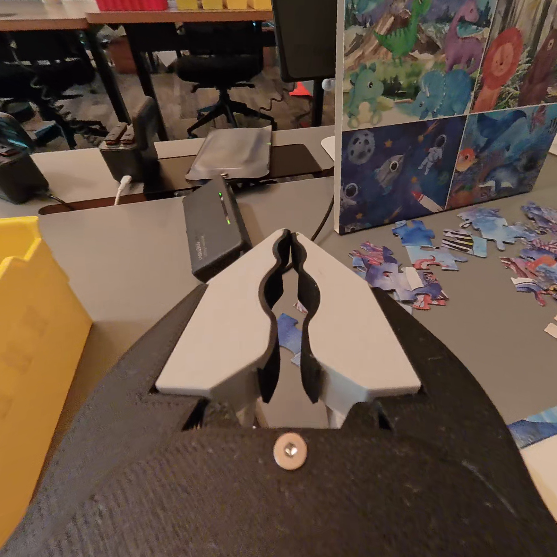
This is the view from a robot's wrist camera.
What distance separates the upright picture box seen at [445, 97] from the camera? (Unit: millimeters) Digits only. 257
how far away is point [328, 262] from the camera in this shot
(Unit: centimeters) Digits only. 10.7
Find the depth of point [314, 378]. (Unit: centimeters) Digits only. 7.8
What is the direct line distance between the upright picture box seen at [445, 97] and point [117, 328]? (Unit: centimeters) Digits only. 37.5
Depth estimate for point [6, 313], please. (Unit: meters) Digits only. 0.155
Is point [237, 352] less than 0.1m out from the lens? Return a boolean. true
